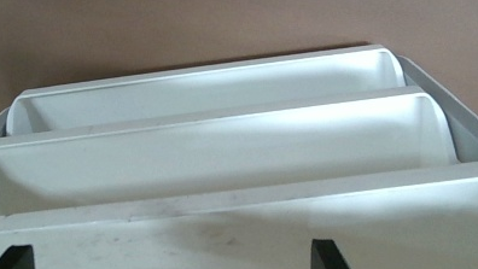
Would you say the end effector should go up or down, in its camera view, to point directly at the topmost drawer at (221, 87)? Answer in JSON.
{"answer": "up"}
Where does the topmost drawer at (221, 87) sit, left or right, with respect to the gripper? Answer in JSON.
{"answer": "right"}
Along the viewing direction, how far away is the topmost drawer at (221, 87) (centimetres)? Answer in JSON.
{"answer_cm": 31.1}
